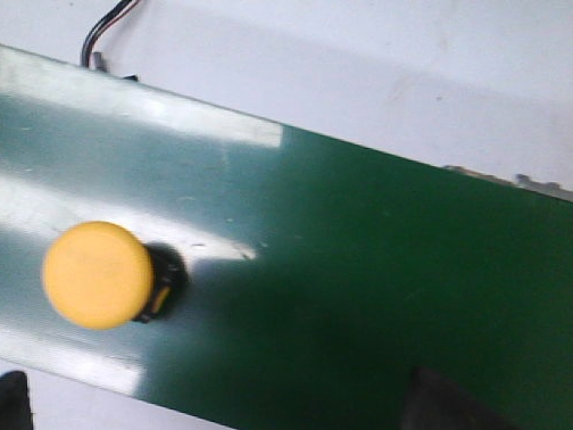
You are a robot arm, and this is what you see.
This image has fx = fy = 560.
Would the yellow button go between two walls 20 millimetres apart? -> no
